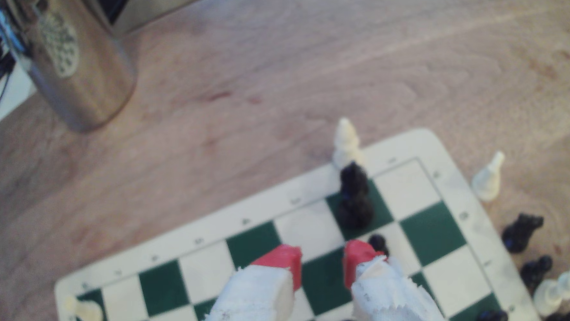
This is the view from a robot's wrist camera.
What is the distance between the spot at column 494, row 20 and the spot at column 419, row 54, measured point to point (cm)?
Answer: 11.5
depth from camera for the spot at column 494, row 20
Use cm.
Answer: 34.8
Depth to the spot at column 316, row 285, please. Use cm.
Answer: 24.0
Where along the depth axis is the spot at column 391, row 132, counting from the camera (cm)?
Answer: 29.5
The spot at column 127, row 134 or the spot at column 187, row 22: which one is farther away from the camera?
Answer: spot at column 187, row 22
